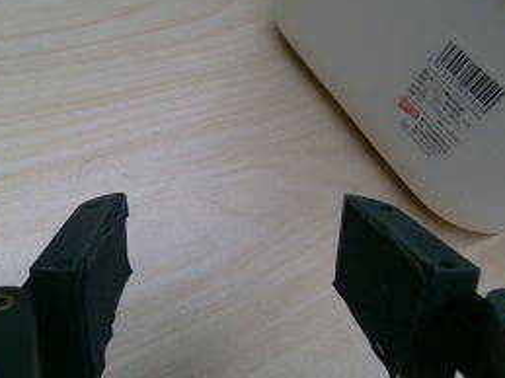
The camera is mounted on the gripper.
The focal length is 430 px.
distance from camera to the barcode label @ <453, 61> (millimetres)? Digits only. 135
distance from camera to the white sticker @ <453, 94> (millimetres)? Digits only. 139
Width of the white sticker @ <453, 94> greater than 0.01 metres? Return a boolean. true
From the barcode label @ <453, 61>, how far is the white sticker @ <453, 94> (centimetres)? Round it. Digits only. 1
